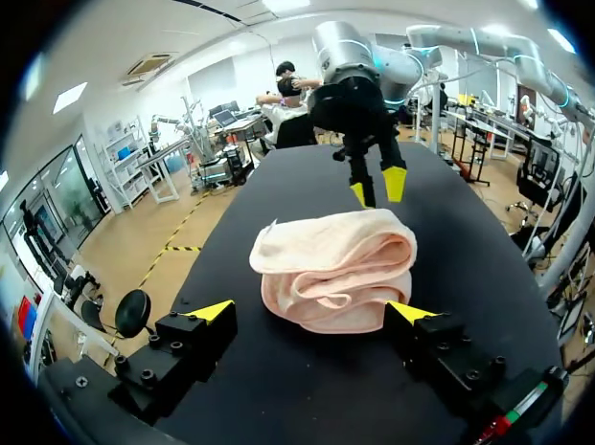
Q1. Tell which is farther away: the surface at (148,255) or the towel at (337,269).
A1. The farther one is the surface at (148,255).

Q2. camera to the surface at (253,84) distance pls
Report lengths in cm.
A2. Close to 356.5 centimetres.

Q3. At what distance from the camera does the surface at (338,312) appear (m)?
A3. The surface at (338,312) sits about 0.216 metres away.

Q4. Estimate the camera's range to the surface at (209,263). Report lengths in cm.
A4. Roughly 37.4 centimetres.

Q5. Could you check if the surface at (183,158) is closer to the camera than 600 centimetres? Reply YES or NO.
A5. YES.

